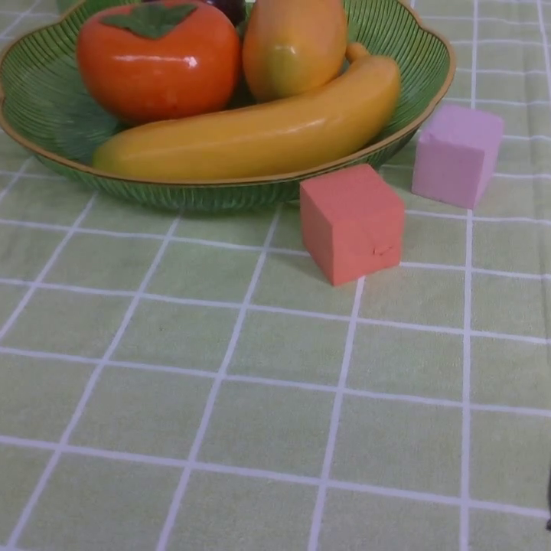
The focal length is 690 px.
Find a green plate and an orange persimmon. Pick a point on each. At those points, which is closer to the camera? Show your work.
Green plate: at (52, 117), depth ≈ 38.8 cm
Orange persimmon: at (157, 47), depth ≈ 34.8 cm
Comparison: 34.8 < 38.8
Answer: orange persimmon
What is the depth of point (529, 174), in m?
0.37
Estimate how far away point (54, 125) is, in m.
0.38
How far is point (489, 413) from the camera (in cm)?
25.9
